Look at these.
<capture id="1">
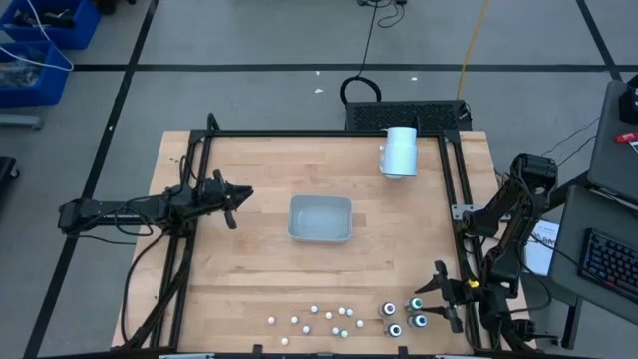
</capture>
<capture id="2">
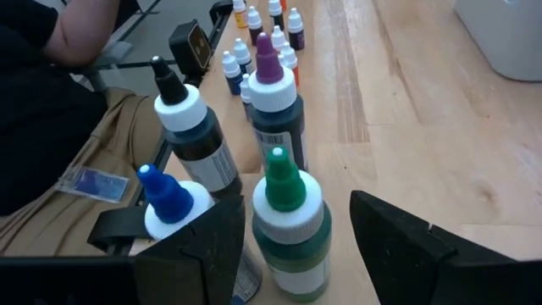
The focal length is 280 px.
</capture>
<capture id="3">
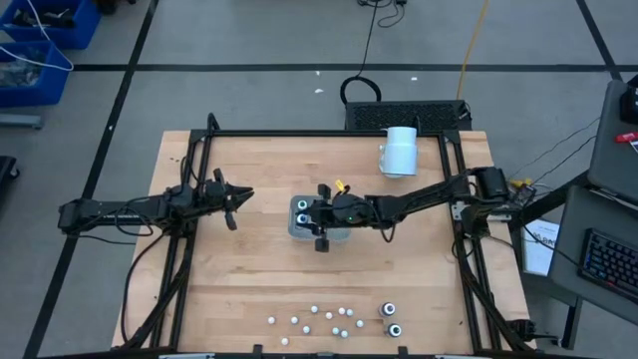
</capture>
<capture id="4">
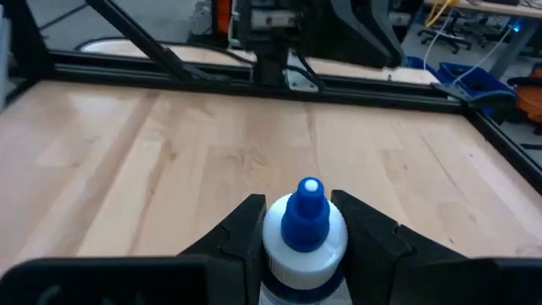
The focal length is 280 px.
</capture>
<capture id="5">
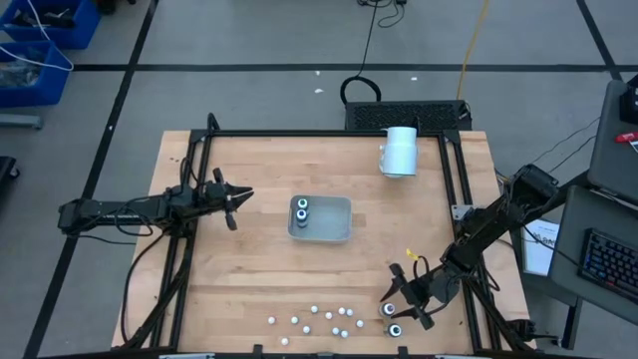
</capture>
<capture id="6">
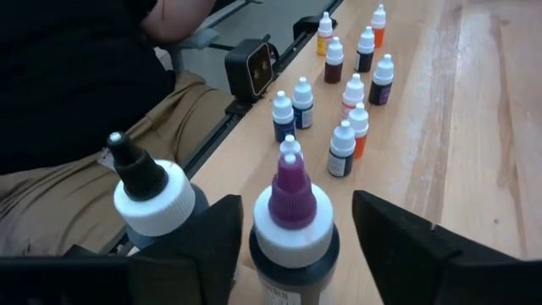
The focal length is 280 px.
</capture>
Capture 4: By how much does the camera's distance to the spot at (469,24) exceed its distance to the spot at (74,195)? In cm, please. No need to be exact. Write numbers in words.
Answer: three hundred twenty centimetres
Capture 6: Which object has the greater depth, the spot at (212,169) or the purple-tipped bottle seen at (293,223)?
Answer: the spot at (212,169)
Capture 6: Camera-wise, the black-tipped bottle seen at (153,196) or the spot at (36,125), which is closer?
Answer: the black-tipped bottle seen at (153,196)
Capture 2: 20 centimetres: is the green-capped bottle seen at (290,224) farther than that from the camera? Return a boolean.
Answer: false
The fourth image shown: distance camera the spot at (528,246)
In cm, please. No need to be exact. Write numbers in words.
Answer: thirty centimetres
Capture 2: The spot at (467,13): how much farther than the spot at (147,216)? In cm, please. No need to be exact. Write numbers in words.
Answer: twenty-two centimetres
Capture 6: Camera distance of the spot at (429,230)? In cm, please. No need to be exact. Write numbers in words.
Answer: seven centimetres
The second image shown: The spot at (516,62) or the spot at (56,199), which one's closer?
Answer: the spot at (516,62)
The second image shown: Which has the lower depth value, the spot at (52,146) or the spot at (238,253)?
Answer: the spot at (238,253)
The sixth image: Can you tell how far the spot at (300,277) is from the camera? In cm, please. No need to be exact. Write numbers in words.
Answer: nine centimetres
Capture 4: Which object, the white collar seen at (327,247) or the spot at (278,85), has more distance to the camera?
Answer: the spot at (278,85)
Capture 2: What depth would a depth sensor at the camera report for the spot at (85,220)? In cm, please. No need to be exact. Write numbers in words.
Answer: forty-eight centimetres
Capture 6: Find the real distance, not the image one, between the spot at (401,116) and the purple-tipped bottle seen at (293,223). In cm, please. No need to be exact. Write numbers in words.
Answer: twenty-two centimetres
